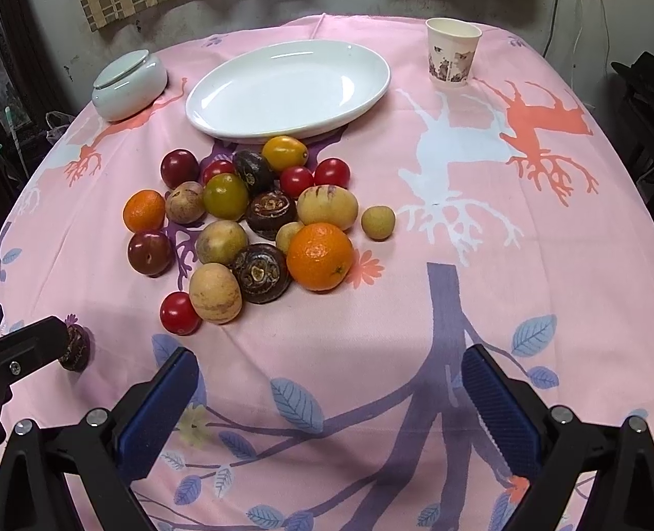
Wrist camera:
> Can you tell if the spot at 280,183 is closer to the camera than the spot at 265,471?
nope
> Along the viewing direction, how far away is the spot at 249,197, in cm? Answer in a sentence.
The spot at 249,197 sits about 26.1 cm away.
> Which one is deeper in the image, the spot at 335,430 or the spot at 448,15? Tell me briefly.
The spot at 448,15, by depth.
